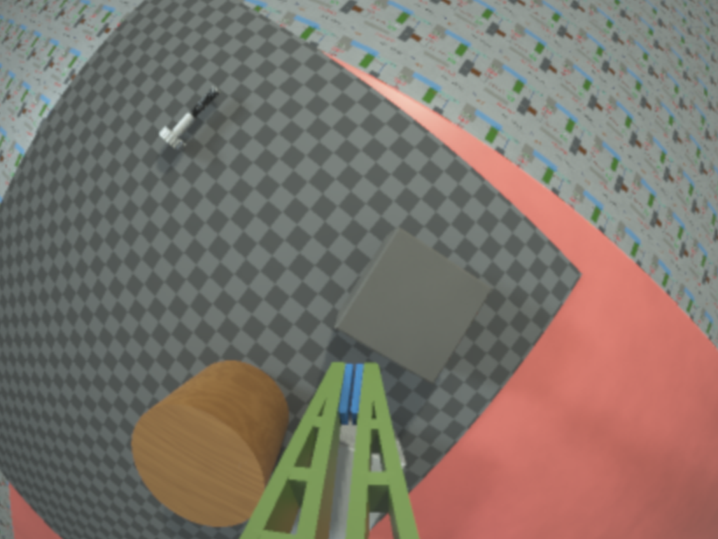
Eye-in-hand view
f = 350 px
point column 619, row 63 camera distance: 83.0 centimeters.
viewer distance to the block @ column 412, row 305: 12.3 centimeters.
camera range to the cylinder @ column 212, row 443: 10.4 centimeters.
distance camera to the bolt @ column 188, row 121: 15.2 centimeters.
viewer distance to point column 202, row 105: 15.3 centimeters.
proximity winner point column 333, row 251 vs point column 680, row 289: Point column 333, row 251.
